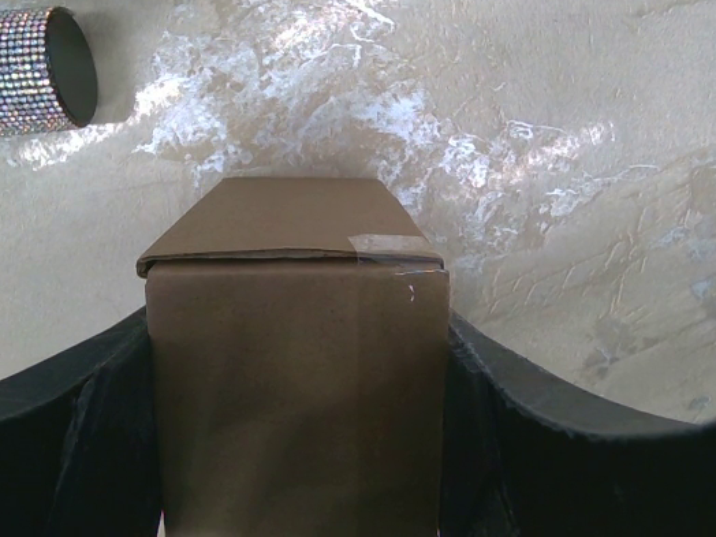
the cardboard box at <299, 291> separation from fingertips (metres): 0.04
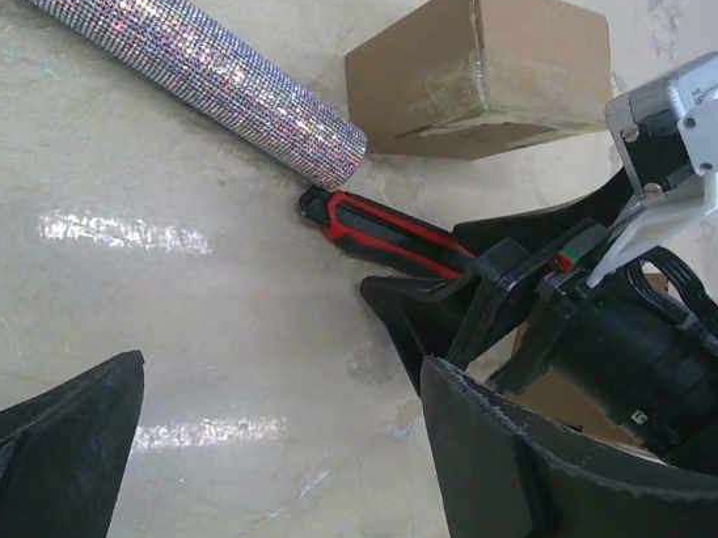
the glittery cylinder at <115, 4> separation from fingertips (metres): 0.17
